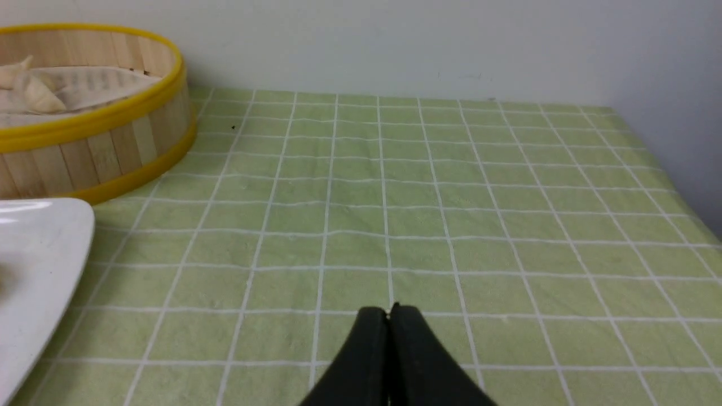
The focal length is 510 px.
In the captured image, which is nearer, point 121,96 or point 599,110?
point 121,96

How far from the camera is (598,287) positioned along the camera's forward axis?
13.91 inches

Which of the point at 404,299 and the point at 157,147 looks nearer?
the point at 404,299

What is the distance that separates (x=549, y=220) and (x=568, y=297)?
0.289 ft

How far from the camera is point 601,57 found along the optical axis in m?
0.576

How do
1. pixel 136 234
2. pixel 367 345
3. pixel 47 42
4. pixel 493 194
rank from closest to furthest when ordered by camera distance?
pixel 367 345 < pixel 136 234 < pixel 493 194 < pixel 47 42

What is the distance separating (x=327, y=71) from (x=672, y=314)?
16.56 inches

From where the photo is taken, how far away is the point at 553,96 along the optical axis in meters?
0.603

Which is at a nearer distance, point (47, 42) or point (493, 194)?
point (493, 194)

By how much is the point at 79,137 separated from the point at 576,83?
1.667 ft

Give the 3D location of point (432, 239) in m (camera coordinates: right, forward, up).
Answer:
(0.046, 0.388, -0.021)

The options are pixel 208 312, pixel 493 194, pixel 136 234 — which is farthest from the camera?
pixel 493 194

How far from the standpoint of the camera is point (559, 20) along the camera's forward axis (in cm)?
55.3

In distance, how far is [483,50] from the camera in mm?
573

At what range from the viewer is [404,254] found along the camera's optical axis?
1.223ft

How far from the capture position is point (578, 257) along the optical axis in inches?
14.93

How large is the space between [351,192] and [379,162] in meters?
0.059

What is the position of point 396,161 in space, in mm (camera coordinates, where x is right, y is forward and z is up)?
(23, 482, 48)

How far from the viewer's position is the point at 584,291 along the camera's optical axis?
0.349 metres

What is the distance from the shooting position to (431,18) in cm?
55.3

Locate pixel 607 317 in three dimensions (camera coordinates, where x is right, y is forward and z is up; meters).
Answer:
(0.151, 0.330, -0.068)

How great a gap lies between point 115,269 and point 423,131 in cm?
32.0

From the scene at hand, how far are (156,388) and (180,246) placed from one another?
0.119 meters
